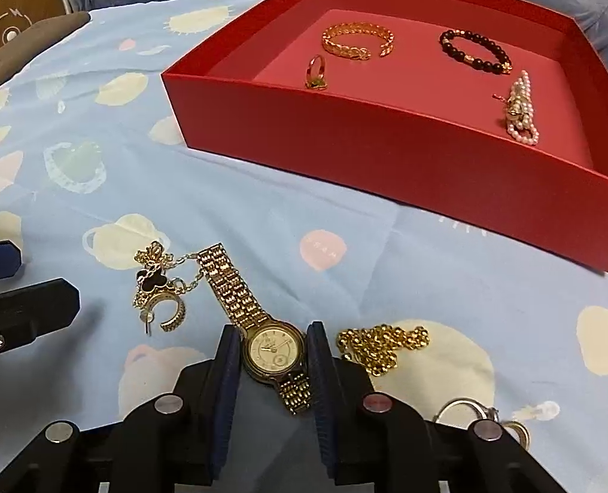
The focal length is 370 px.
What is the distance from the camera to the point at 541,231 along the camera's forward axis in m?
0.137

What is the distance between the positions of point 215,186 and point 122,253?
5.6 cm

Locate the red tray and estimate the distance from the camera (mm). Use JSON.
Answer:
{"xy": [391, 162], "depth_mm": 147}

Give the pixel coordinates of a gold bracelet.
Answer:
(355,42)

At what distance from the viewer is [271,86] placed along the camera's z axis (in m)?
0.139

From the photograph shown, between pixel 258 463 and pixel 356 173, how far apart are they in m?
0.123

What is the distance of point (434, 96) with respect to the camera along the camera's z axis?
0.214m

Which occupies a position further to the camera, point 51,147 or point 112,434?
point 51,147

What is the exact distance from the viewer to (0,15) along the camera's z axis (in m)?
0.618

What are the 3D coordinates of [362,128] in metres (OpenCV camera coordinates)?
(0.023, -0.046, 0.139)

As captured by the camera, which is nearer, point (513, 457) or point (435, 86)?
point (513, 457)

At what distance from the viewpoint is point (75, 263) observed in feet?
0.500

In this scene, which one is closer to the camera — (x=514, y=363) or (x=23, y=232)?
(x=514, y=363)

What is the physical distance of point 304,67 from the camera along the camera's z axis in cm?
24.0

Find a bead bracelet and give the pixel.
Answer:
(475, 51)

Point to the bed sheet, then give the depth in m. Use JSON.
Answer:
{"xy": [451, 281], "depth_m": 0.141}

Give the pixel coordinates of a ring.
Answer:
[316, 73]

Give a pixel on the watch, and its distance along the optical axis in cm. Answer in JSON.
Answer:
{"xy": [274, 351], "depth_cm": 11.9}

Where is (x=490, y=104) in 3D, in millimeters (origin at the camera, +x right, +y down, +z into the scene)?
(125, -92, 209)

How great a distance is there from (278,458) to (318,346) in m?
0.041

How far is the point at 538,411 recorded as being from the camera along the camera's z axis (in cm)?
10.7

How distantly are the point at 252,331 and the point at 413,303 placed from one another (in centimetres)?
6.2

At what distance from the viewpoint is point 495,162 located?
0.123 m
